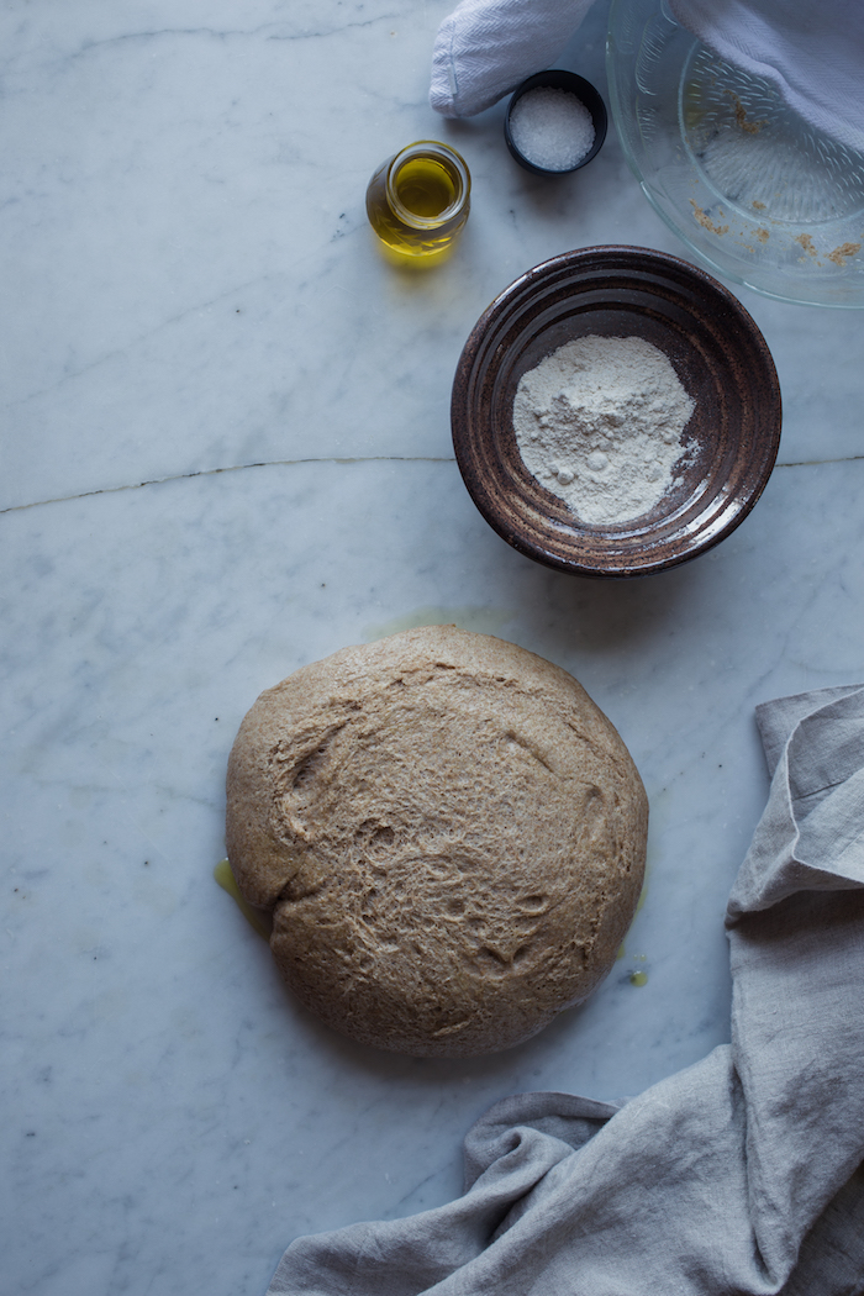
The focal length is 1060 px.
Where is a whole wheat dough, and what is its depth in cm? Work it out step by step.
Pixel: (437, 839)
Opposite edges: (320, 662), (553, 1015)
Apparent span = √((553 − 320)² + (1015 − 662)²) = 423 px
Actual span ≈ 19.4 cm
Depth = focal length × actual span / apparent span = 1060 × 19.4 / 423 = 48.6 cm
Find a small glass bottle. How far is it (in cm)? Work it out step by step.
Pixel: (420, 200)
Opposite edges: (401, 259), (436, 141)
Apparent span = √((436 − 401)² + (259 − 141)²) = 123 px
Actual span ≈ 6.0 cm
Depth = focal length × actual span / apparent span = 1060 × 6.0 / 123 = 51.7 cm
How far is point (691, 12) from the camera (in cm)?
50.2
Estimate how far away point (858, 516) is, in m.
0.56
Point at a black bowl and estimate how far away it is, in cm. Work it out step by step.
Pixel: (583, 98)
Opposite edges: (532, 172), (578, 77)
Apparent span = √((578 − 532)² + (172 − 77)²) = 106 px
Actual span ≈ 5.2 cm
Depth = focal length × actual span / apparent span = 1060 × 5.2 / 106 = 52.0 cm
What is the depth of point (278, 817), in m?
0.49
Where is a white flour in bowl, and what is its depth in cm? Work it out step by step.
Pixel: (602, 425)
Opposite edges: (593, 335), (614, 522)
Apparent span = √((614 − 593)² + (522 − 335)²) = 188 px
Actual span ≈ 9.2 cm
Depth = focal length × actual span / apparent span = 1060 × 9.2 / 188 = 51.9 cm
